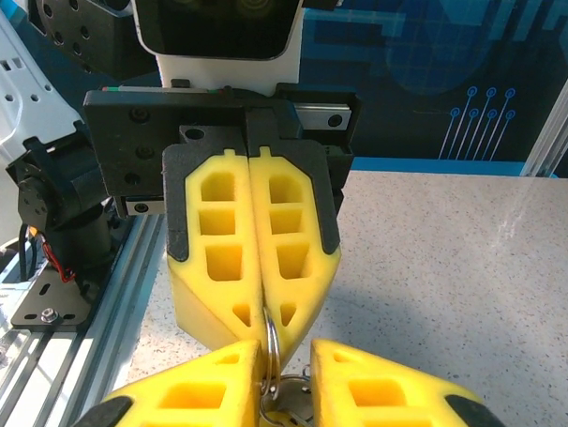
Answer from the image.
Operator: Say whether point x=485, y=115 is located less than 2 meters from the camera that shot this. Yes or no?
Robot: yes
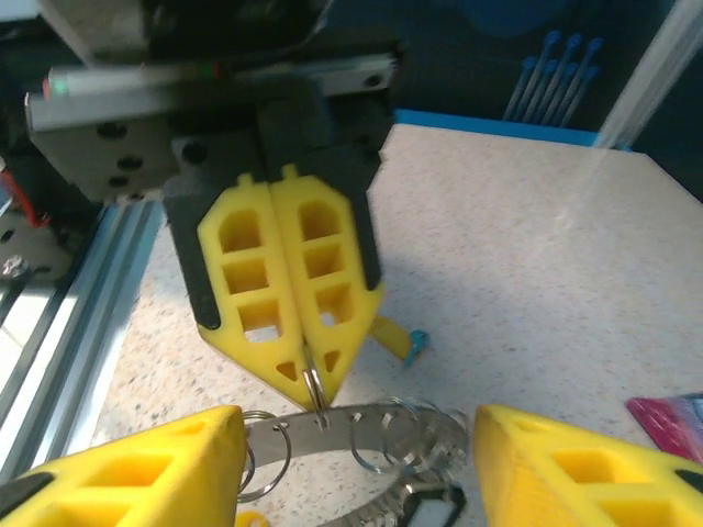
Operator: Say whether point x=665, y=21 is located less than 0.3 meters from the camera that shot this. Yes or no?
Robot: no
